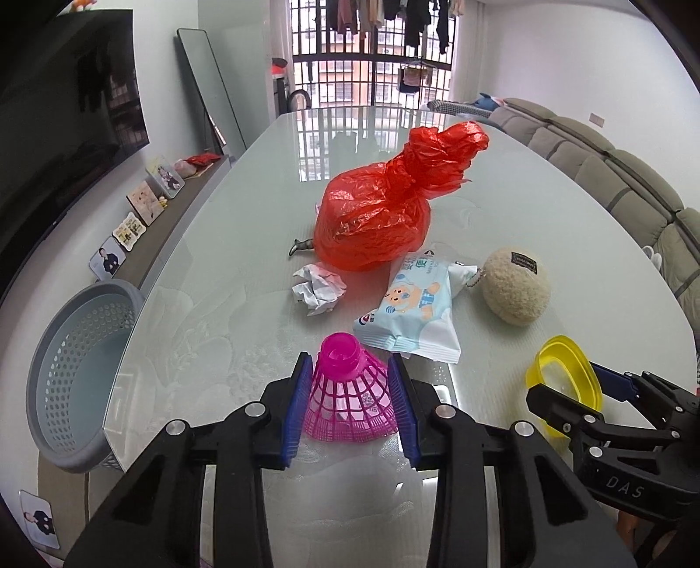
Input: Find the depth of point [435, 129]. Report lengths in cm. Round it.
Output: 16 centimetres.
Input: Checking: how far is point [471, 453] from my camera right now? Report lengths in cm. Round it.
Output: 6 centimetres.
Input: Range to point [299, 500]? Report lengths in cm. Round it.
Output: 11 centimetres.
Input: At what distance from the camera does point [326, 105] appear? Report lengths in cm. Round it.
Output: 323 centimetres.
